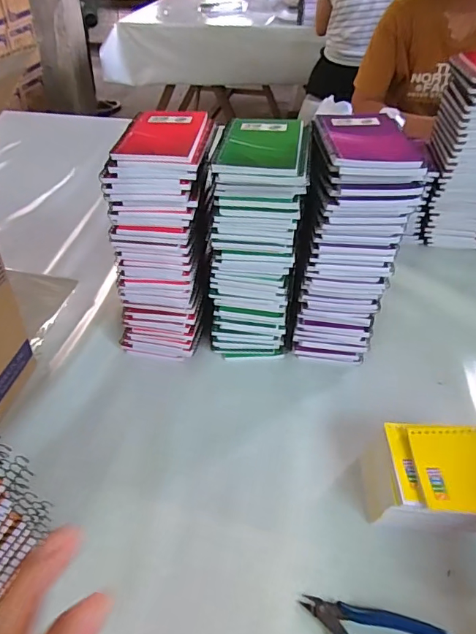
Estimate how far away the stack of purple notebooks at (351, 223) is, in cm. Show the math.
Edges: (374, 115), (343, 362)
Physical span: about 30.2 cm
Apparent span = sqrt((374 - 343)^2 + (362 - 115)^2) = 249 px
Focal length: about 450 px
Distance = focal length * physical span / apparent span = 450 * 30.2 / 249 = 54.6 cm
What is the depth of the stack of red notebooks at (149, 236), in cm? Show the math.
Edges: (158, 111), (146, 354)
Physical span: about 30.6 cm
Apparent span = sqrt((158 - 146)^2 + (354 - 111)^2) = 243 px
Distance = focal length * physical span / apparent span = 450 * 30.6 / 243 = 56.7 cm
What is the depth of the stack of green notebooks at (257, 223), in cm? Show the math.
Edges: (257, 118), (257, 358)
Physical span: about 29.1 cm
Apparent span = 358 - 118 = 240 px
Distance = focal length * physical span / apparent span = 450 * 29.1 / 240 = 54.6 cm
